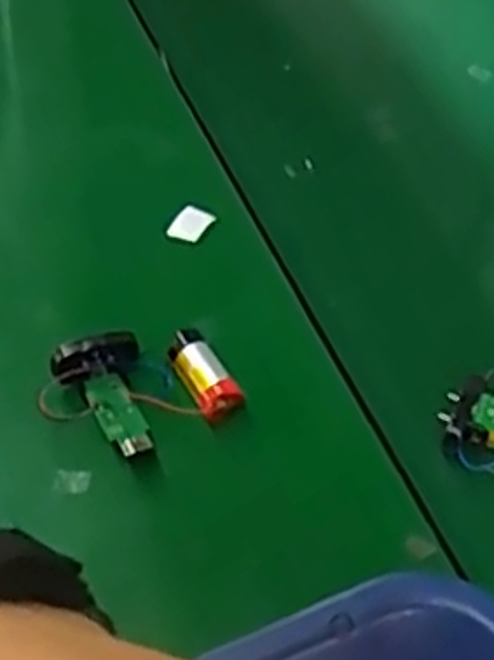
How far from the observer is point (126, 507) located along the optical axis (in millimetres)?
388

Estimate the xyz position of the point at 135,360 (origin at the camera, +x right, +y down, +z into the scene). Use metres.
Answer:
(-0.044, 0.011, 0.419)

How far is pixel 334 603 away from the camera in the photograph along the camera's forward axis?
32.8cm

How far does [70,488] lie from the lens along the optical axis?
39.0cm

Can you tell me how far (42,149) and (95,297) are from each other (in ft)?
0.309

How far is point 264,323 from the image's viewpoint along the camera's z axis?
44.6 centimetres

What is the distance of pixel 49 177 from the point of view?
49.2cm

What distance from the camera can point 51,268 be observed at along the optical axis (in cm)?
45.8

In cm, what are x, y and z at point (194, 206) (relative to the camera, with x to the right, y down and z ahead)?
(-2.4, -5.6, 47.7)

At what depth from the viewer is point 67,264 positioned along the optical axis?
1.508 feet

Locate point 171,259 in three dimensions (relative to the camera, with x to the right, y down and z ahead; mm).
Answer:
(-33, -31, 462)

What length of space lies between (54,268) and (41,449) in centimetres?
9.2

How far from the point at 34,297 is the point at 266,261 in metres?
0.101

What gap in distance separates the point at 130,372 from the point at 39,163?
0.436ft

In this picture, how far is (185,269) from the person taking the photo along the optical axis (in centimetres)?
46.0

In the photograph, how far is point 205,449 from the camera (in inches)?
15.68
